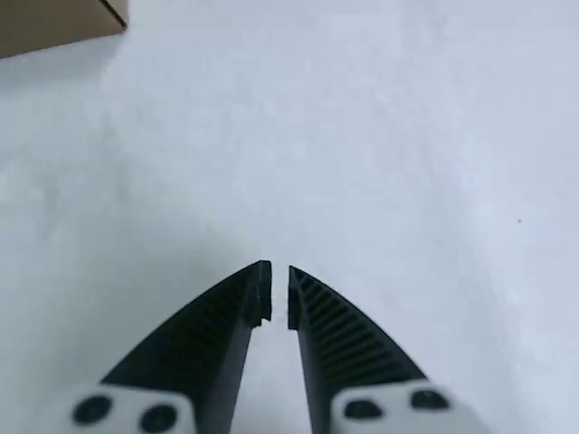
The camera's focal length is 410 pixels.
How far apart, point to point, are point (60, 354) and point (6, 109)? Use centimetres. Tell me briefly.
About 15.2 cm.
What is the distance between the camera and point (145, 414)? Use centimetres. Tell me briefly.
7.2 cm or so.
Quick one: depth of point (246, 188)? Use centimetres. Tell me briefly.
Maybe 21.7 cm.
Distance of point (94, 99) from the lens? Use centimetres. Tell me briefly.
Roughly 24.0 cm.
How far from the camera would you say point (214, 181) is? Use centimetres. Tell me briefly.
I'd say 22.0 cm.
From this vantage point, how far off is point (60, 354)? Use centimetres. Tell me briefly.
About 21.7 cm from the camera.
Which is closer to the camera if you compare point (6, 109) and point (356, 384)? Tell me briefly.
Point (356, 384), it seems.
